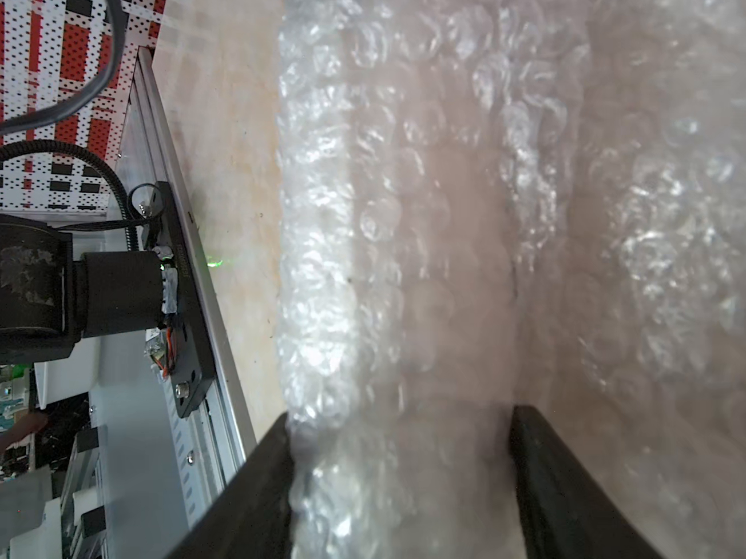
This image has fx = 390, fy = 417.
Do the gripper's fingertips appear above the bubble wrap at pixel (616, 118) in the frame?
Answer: no
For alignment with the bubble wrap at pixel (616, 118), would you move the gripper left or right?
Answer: right
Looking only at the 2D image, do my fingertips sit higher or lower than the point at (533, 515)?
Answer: higher
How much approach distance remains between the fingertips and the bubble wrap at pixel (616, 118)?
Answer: 1.5in
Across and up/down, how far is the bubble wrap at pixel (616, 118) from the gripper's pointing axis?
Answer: right 2.1in, then up 2.6in
